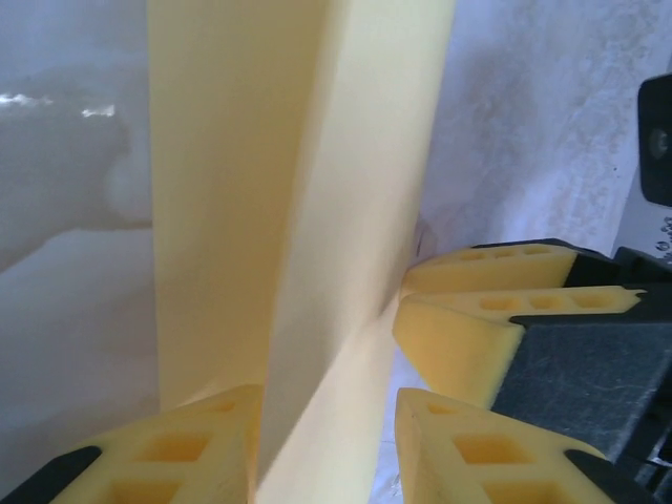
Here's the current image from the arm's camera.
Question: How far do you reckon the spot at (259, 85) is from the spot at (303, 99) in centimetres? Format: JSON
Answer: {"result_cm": 1.2}

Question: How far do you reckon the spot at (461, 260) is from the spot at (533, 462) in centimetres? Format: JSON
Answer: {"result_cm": 9.9}

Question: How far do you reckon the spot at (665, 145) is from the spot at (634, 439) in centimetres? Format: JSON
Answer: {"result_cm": 8.7}

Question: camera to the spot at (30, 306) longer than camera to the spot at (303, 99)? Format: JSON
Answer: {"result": false}

